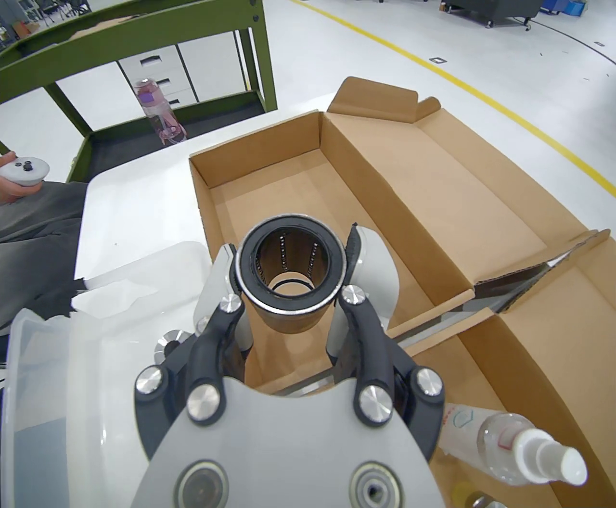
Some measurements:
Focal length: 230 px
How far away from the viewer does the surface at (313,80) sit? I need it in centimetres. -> 177.3cm.
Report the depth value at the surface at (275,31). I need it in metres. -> 2.441m.
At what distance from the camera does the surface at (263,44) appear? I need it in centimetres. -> 46.3cm.
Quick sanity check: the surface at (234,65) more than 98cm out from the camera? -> Yes.
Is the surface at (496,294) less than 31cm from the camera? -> Yes.
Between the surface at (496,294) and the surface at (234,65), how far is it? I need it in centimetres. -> 199.7cm.
